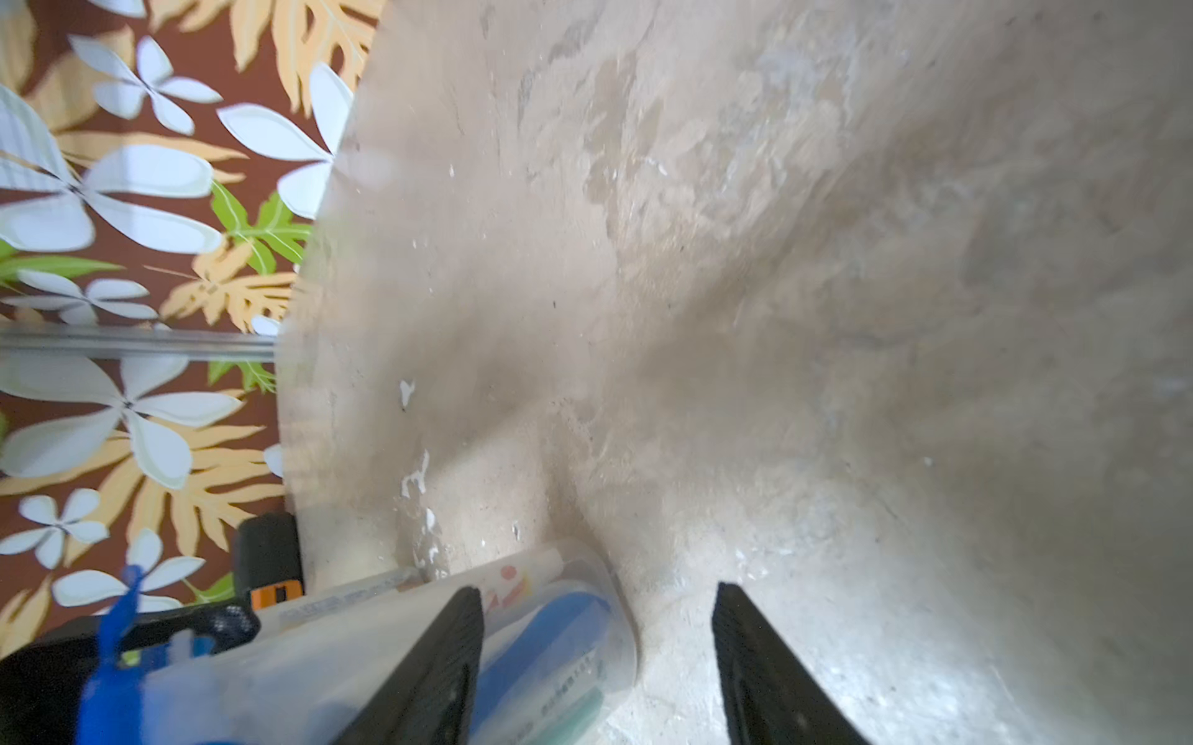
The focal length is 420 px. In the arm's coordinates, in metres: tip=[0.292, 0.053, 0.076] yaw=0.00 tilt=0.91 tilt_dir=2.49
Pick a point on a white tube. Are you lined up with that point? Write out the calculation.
White tube: pixel (516, 575)
Spot straight below the gripper: (740, 537)
Offset right in the picture ≈ -0.072 m
Offset up in the picture ≈ -0.022 m
Picture right, in the arm's axes = (cos(yaw), sin(yaw)) = (cos(0.00), sin(0.00)) = (1.000, 0.000)
Picture up, in the arm's axes = (-sin(yaw), cos(yaw)) = (0.000, 1.000)
Move = offset right × picture right + offset up × picture up = -0.072 × (1.000, 0.000) + (-0.022) × (0.000, 1.000) = (-0.072, -0.022) m
Target = tip + move = (0.292, 0.053) + (-0.072, -0.022) = (0.220, 0.031) m
Distance to move = √((-0.072)² + (-0.022)²) = 0.075 m
Lined up (within 0.02 m)? 0.075 ≥ 0.02, so no
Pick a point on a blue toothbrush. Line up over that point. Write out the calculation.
Blue toothbrush: pixel (548, 637)
Spot straight below the gripper: (740, 537)
Offset right in the picture ≈ -0.051 m
Offset up in the picture ≈ -0.036 m
Picture right, in the arm's axes = (cos(yaw), sin(yaw)) = (cos(0.00), sin(0.00)) = (1.000, 0.000)
Picture up, in the arm's axes = (-sin(yaw), cos(yaw)) = (0.000, 1.000)
Move = offset right × picture right + offset up × picture up = -0.051 × (1.000, 0.000) + (-0.036) × (0.000, 1.000) = (-0.051, -0.036) m
Target = tip + move = (0.292, 0.053) + (-0.051, -0.036) = (0.241, 0.017) m
Distance to move = √((-0.051)² + (-0.036)²) = 0.062 m
Lined up to begin with (within 0.02 m)? 0.062 ≥ 0.02, so no
